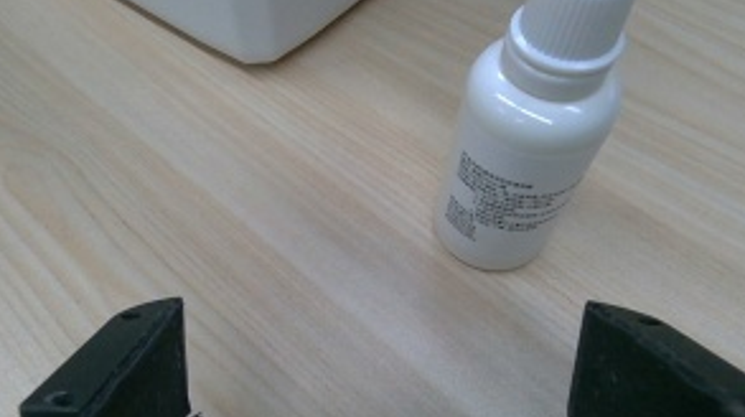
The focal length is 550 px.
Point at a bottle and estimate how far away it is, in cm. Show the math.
Position in the image: (540, 108)
Edge pixels: (465, 104), (603, 137)
Span in pixels = √((603 − 465)² + (137 − 104)²) = 142 px
True span ≈ 2.7 cm
Depth = focal length × true span / span in pixels = 550 × 2.7 / 142 = 10.5 cm
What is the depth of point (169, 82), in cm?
18.4
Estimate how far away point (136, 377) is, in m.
0.07
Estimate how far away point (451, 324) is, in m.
0.14
